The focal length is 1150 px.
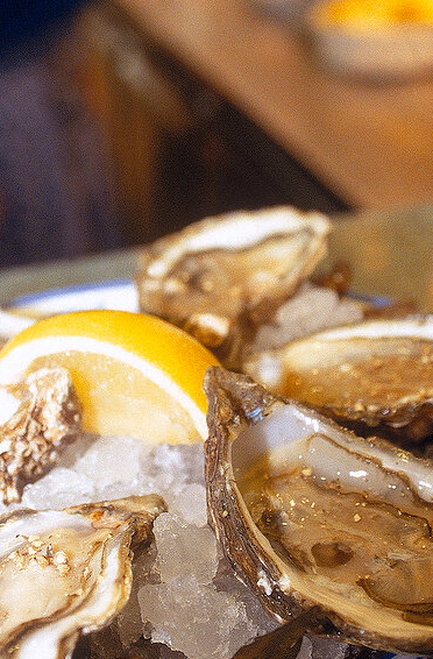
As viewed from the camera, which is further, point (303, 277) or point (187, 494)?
point (303, 277)

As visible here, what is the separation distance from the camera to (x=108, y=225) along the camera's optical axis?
225cm

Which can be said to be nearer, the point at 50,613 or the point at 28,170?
the point at 50,613

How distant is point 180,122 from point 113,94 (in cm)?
53

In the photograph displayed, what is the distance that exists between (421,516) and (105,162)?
178 centimetres

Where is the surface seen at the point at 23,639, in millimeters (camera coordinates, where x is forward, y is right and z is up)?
(454, -75, -120)

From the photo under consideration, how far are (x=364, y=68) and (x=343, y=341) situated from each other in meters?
1.21

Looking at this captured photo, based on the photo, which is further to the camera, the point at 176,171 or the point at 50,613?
the point at 176,171

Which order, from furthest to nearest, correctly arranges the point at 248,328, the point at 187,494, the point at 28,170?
1. the point at 28,170
2. the point at 248,328
3. the point at 187,494

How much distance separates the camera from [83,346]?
1.98 ft

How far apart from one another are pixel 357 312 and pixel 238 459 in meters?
0.19

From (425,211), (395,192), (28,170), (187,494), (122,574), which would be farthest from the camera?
(28,170)

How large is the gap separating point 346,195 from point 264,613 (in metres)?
1.00

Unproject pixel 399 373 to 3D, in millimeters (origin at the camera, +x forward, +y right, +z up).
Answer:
(645, 101, -24)

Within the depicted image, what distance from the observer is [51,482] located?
1.86ft

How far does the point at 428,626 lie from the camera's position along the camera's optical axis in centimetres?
47

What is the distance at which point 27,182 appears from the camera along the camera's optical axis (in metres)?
2.10

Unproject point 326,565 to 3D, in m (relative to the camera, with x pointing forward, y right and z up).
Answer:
(0.51, 0.05, -0.10)

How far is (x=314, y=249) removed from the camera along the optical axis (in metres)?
0.76

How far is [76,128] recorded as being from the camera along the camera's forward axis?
7.09 ft

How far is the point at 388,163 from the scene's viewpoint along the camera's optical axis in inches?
59.5

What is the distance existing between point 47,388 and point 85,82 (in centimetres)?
170

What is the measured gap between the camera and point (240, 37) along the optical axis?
2.11 meters
